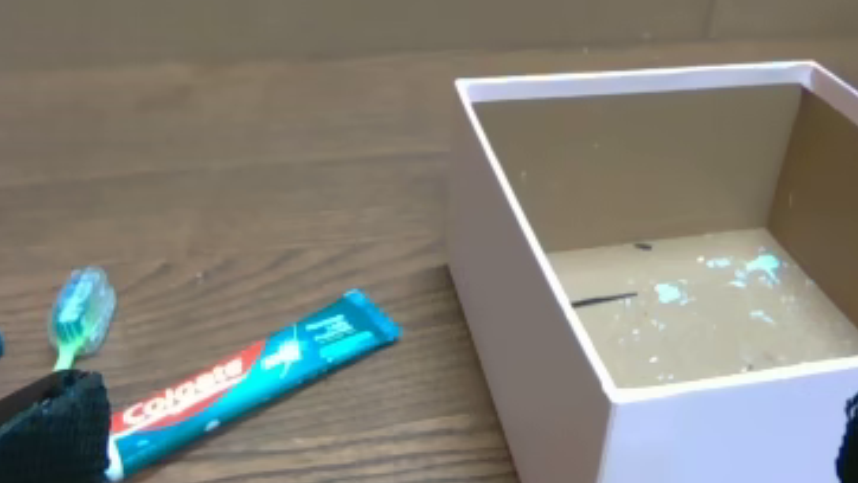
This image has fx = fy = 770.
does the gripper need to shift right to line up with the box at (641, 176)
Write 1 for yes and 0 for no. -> 1
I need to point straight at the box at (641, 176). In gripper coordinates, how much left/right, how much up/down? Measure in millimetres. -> Right: 87 mm and down: 116 mm.
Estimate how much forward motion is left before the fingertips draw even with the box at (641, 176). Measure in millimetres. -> Around 277 mm.
